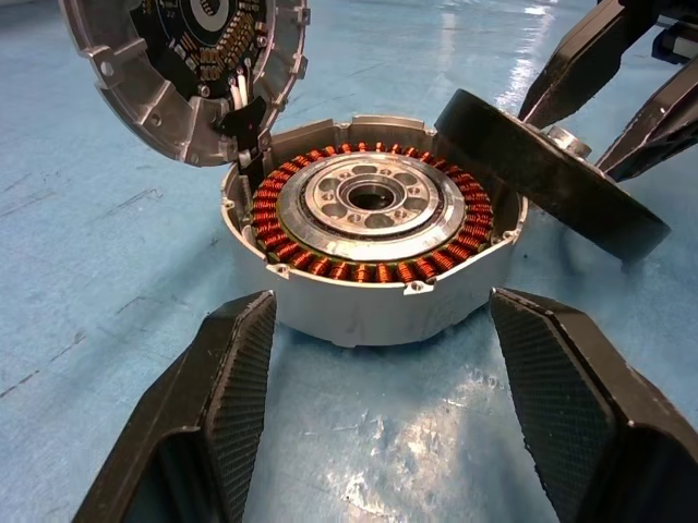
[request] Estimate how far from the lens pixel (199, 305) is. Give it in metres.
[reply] 0.143 m.
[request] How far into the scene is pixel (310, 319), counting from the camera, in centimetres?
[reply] Around 12.0 cm.
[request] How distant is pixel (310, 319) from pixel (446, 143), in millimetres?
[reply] ~88 mm
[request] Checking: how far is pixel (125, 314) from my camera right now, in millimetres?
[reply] Approximately 140 mm.
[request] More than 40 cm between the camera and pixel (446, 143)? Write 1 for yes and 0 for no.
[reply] 0
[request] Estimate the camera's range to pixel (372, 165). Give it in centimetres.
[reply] Approximately 15.6 cm.
